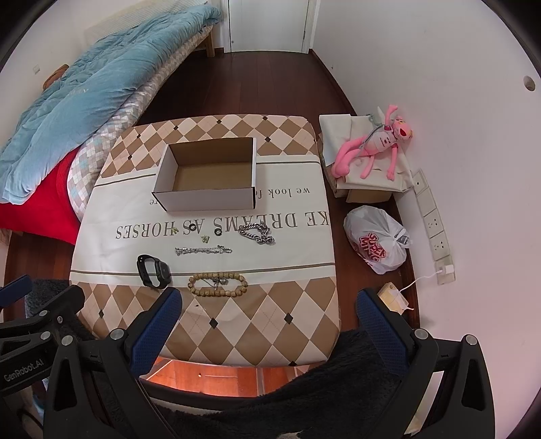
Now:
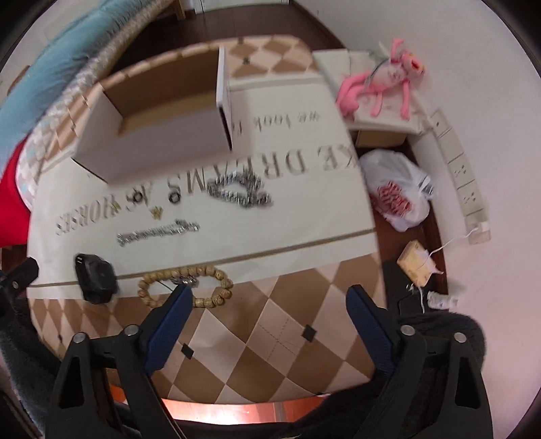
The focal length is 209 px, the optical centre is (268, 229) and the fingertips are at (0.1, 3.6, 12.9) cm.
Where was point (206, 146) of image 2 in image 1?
[239, 205]
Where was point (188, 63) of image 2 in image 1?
[230, 143]
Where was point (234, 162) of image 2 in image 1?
[255, 217]
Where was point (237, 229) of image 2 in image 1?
[254, 254]
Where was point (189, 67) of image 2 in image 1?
[230, 145]
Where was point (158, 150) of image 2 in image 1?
[211, 202]
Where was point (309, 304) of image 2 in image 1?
[290, 301]
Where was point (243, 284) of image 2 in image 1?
[254, 285]
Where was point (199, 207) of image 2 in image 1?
[232, 239]
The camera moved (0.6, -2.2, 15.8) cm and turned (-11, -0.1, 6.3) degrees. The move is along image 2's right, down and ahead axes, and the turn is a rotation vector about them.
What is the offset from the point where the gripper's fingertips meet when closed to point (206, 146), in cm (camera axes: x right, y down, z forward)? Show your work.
Match in image 1: (239, 205)
Lens distortion: too large to triangulate
Estimated depth ≈ 20.0 cm
Right of the camera ≈ -6.6 cm
Down from the camera ≈ -8.7 cm
From the fingertips = (right, down, depth) − fingertips = (-6.6, -8.7, 20.0) − (0.1, 3.6, 12.9) = (-6.7, -12.3, 7.1) cm
Between the fingers? no
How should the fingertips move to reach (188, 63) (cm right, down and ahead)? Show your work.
Match in image 1: (230, 143)
Lens distortion: too large to triangulate
Estimated depth ≈ 18.4 cm
Right of the camera ≈ -10.1 cm
Down from the camera ≈ -20.7 cm
From the fingertips = (right, down, depth) − fingertips = (-10.1, -20.7, 18.4) − (0.1, 3.6, 12.9) = (-10.2, -24.3, 5.5) cm
Between the fingers? no
